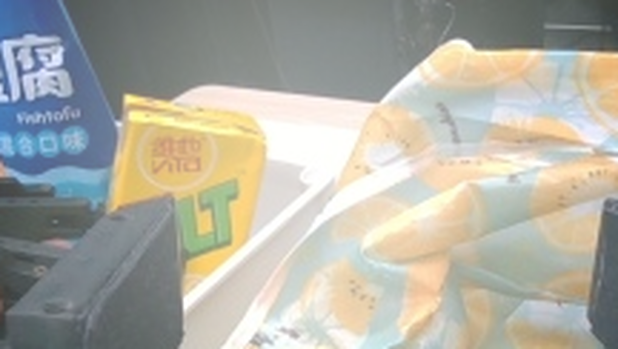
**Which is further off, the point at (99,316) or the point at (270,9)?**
the point at (270,9)

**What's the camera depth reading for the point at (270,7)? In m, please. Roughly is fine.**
1.6 meters

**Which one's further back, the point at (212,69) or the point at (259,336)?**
the point at (212,69)

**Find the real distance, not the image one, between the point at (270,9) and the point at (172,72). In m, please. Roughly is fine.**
0.3 meters

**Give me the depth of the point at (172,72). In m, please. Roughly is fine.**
1.7 meters

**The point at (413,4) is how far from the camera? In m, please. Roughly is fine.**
1.9 meters

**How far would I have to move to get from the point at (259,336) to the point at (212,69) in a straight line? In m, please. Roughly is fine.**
1.4 meters

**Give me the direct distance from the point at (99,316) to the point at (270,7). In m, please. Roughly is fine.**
1.6 meters

